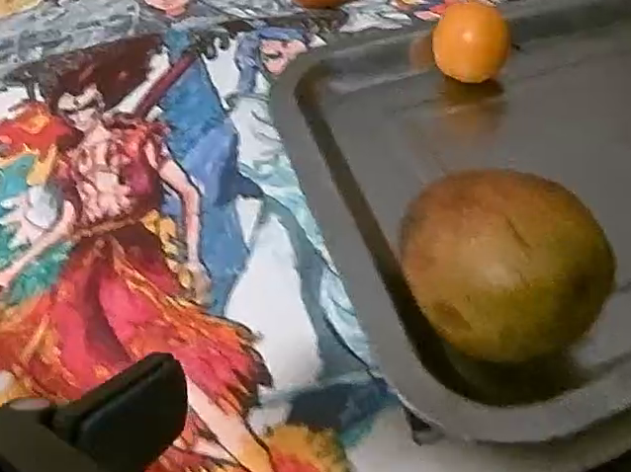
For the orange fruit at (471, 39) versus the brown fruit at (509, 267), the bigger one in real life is the brown fruit.
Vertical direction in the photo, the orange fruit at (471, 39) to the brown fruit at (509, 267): down.
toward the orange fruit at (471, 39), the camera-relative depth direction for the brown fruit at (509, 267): farther
